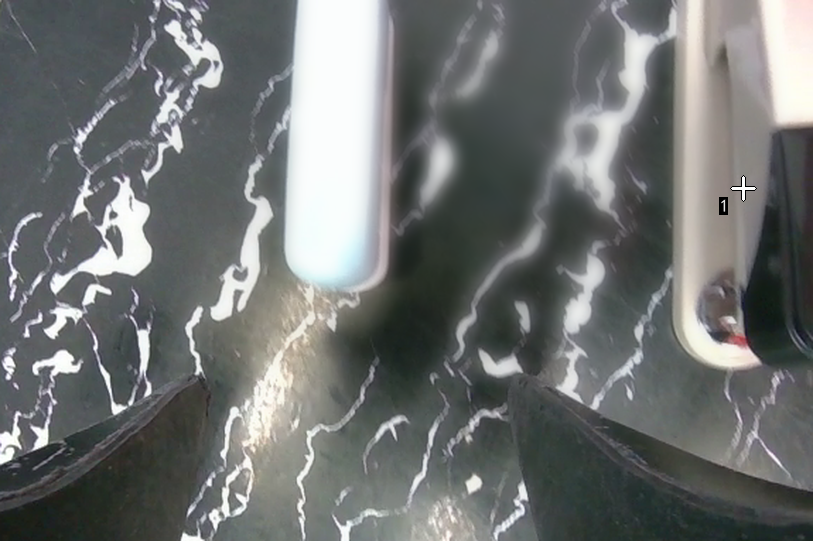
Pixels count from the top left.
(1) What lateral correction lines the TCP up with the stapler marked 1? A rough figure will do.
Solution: right 11 cm
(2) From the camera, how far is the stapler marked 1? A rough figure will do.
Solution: 16 cm
